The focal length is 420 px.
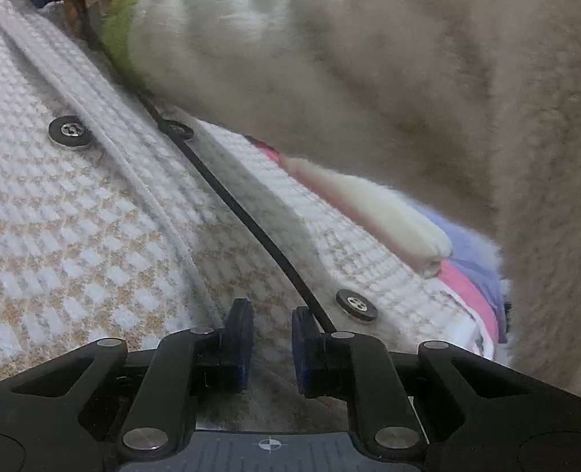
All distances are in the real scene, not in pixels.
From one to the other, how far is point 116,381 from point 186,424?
0.085ft

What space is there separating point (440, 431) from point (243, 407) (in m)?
0.070

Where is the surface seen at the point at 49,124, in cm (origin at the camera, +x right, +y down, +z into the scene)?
(-12.6, -5.7, 19.1)

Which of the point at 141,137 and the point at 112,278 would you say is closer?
the point at 112,278

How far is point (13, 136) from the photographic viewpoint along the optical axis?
158 mm

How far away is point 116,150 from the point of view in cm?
19.8

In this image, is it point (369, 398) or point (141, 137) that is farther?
point (141, 137)

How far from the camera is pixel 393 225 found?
50.4 centimetres

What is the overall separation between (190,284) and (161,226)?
1.26 inches

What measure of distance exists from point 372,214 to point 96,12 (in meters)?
0.375

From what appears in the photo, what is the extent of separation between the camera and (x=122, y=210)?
170 millimetres

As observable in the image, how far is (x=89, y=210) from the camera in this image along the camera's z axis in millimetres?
157

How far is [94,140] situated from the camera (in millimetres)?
200

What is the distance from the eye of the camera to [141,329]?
0.128m

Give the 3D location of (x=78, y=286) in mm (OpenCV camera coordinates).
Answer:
(-68, 17, 123)

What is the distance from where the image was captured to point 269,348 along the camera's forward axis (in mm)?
158

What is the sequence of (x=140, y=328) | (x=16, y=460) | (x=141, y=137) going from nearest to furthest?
(x=16, y=460)
(x=140, y=328)
(x=141, y=137)

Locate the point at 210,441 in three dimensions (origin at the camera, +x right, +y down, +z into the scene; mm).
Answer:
(-13, 34, 63)

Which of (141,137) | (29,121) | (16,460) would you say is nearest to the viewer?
(16,460)

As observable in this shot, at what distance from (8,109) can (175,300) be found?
132 millimetres

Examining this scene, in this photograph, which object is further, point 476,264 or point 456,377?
point 476,264

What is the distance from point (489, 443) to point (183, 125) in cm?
28.3

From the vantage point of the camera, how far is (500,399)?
0.227ft
